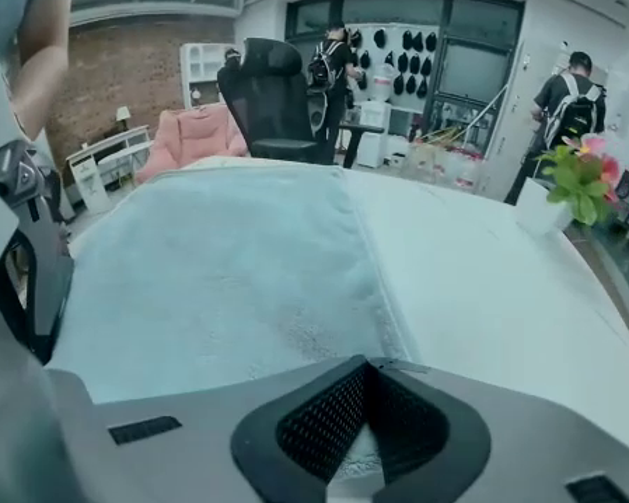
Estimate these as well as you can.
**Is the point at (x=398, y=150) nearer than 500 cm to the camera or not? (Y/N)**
Y

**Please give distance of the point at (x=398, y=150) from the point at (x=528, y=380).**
Approx. 298.1 cm

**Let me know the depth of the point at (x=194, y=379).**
Approx. 12.4 cm

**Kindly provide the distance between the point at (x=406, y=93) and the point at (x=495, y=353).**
Approx. 335.3 cm

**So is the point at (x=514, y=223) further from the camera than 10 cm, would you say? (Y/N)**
Y

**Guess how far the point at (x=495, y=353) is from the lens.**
Approx. 9.9 cm

